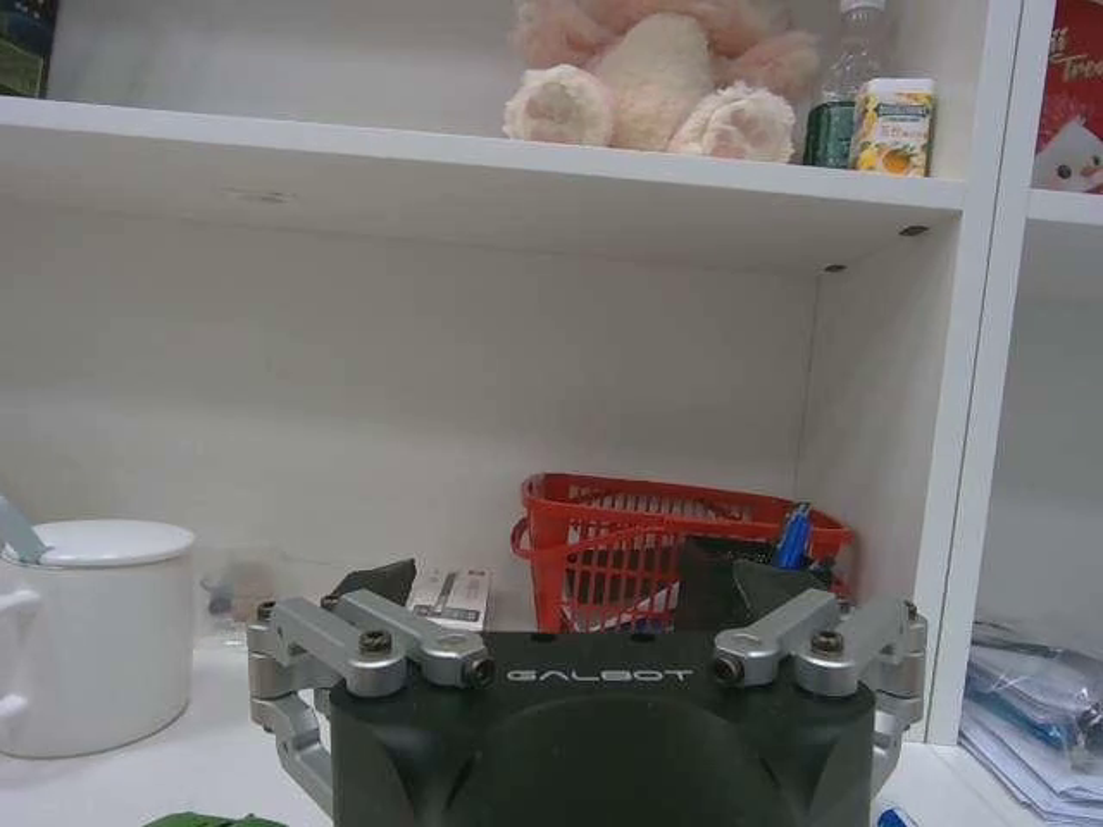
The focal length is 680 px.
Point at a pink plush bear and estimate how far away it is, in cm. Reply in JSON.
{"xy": [664, 76], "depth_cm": 49.8}
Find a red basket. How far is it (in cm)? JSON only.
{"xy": [598, 538], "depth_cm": 46.7}
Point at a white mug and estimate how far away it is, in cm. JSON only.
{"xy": [93, 619], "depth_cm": 31.5}
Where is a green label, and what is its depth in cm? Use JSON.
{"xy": [833, 119], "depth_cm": 49.8}
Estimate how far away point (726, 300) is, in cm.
63.9
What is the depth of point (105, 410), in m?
0.670
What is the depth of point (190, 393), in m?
0.666
